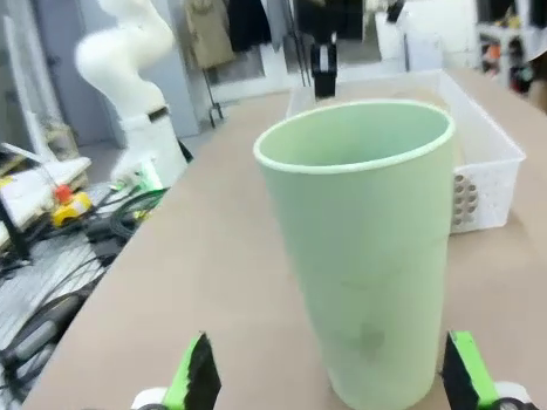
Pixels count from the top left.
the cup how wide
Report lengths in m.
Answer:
0.070 m
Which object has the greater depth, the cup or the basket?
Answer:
the basket
